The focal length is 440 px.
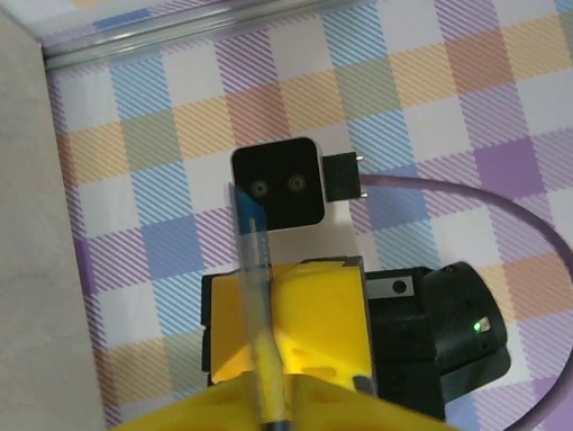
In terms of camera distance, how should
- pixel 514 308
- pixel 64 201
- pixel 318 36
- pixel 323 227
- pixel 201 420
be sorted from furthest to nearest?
pixel 318 36, pixel 514 308, pixel 64 201, pixel 323 227, pixel 201 420

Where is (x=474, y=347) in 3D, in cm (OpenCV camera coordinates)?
(10.5, 7.3, 24.6)

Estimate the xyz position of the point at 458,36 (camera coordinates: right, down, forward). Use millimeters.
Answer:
(274, -284, 715)

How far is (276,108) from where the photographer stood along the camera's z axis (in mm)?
711

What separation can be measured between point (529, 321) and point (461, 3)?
1.667 ft

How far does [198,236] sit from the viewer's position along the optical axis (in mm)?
693

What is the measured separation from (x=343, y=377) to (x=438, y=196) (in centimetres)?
61.6

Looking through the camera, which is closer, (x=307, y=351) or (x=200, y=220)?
(x=307, y=351)

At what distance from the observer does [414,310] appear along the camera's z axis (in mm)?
194

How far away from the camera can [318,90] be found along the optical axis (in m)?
0.712

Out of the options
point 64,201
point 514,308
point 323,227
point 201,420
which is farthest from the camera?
point 514,308

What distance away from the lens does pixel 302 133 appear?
0.706 meters

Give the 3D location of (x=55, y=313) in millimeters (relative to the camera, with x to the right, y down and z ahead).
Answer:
(-286, 121, 530)

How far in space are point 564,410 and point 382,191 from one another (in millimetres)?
424

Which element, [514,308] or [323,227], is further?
[514,308]

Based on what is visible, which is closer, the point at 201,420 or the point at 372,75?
the point at 201,420

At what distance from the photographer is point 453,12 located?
2.359 feet

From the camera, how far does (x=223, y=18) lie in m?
0.696

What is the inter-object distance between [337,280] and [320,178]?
0.085 m

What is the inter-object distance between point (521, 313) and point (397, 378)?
1.947 feet

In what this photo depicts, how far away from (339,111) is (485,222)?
0.283m

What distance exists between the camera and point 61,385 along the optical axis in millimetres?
506

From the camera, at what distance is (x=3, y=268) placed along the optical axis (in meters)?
0.454
